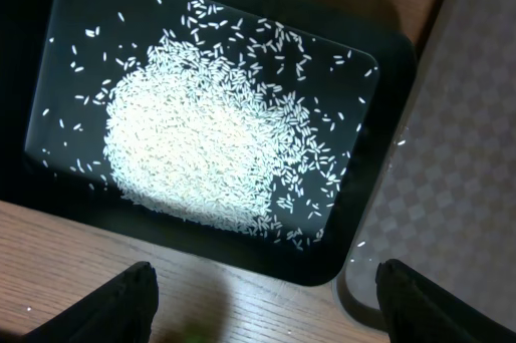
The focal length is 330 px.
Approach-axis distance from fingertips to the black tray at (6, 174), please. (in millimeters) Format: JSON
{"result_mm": 141}
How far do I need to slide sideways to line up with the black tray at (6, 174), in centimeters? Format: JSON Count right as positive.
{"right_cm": -19.1}
